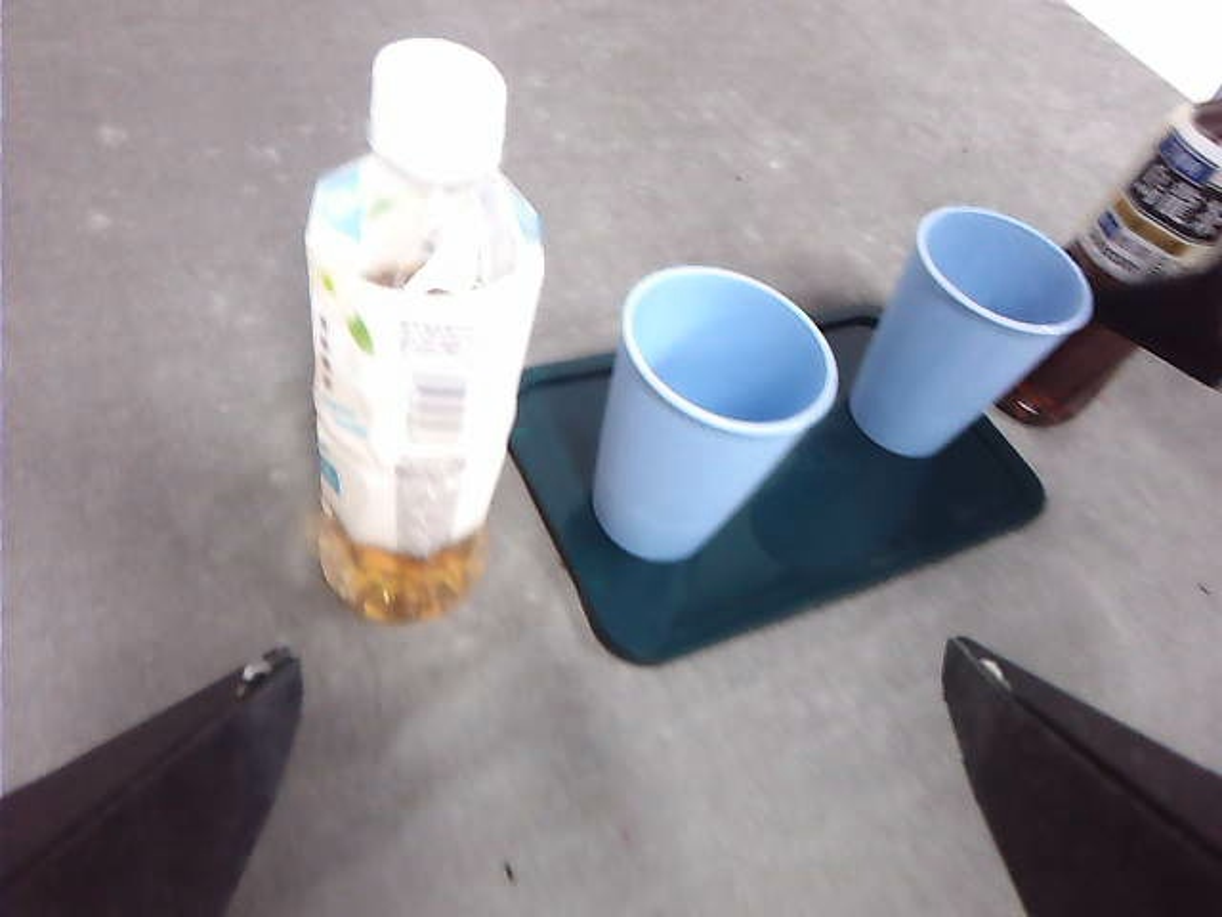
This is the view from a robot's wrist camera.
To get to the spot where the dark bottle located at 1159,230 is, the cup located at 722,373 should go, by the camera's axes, 204 mm right, 69 mm up and 28 mm forward.
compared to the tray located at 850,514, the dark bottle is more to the right in this shot.
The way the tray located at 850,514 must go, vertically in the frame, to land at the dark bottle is up.
